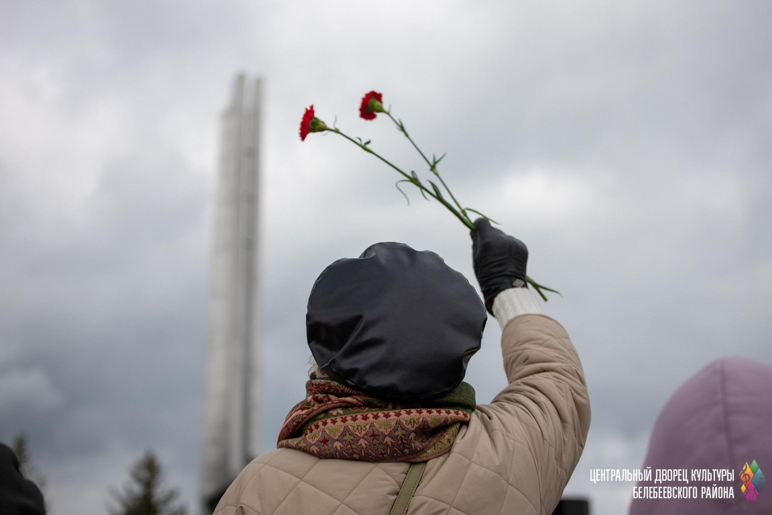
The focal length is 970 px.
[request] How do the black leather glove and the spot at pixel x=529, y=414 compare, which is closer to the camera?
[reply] the spot at pixel x=529, y=414
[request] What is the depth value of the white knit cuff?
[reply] 1.46 m
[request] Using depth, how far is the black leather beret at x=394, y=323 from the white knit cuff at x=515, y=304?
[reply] 0.35 m
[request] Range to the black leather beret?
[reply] 1.17 m
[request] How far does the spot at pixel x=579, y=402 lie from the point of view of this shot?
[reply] 1.30 m
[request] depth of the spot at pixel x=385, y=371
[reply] 1.16 m
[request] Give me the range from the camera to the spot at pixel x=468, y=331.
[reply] 1.20 m
